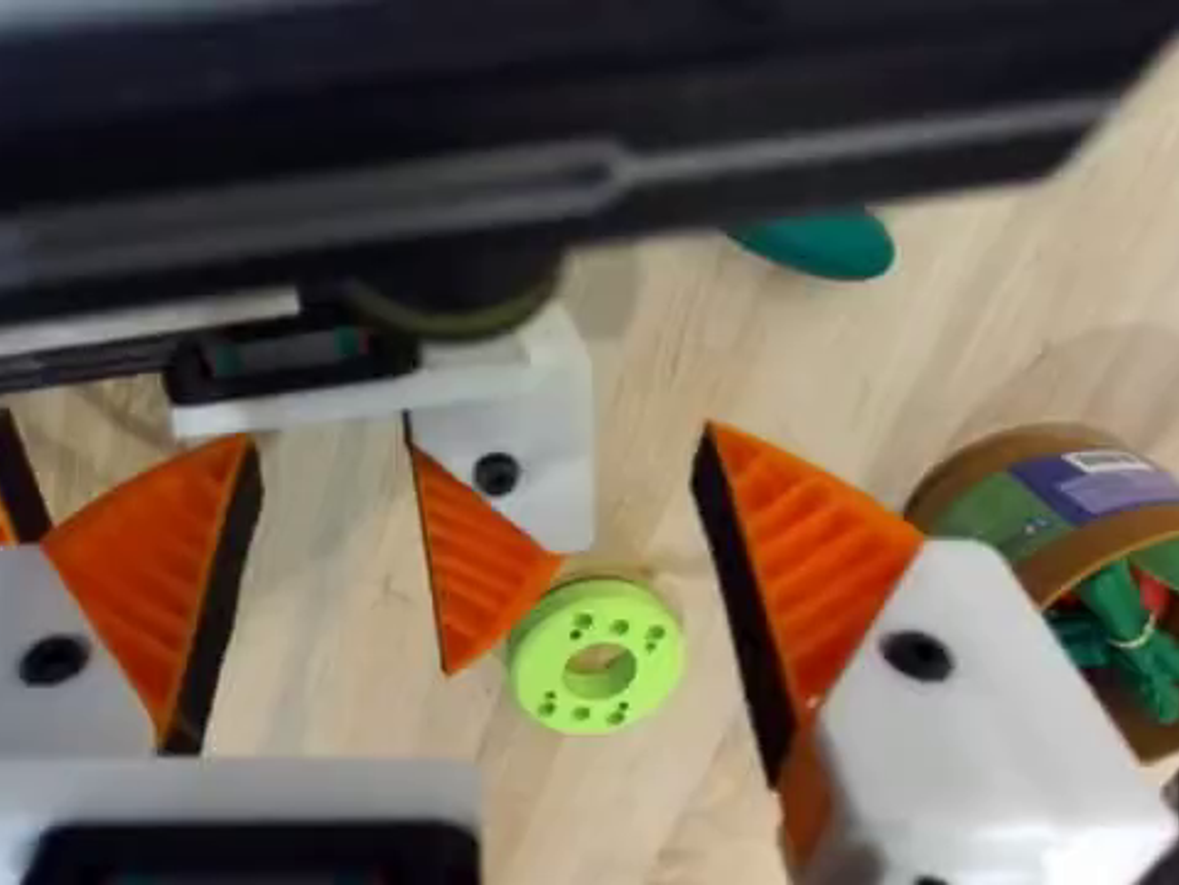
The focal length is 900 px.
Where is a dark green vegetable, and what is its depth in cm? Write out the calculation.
Position in the image: (816, 242)
Opposite edges: (760, 255), (892, 240)
Size in pixels = √((892 - 760)² + (255 - 240)²) = 133 px
True size ≈ 5.2 cm
Distance from the camera = focal length × true size / size in pixels = 900 × 5.2 / 133 = 35.2 cm
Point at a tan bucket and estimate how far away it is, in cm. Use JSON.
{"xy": [1077, 532], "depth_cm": 36.3}
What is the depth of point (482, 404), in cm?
21.1
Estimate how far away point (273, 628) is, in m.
0.441
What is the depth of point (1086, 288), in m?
0.404
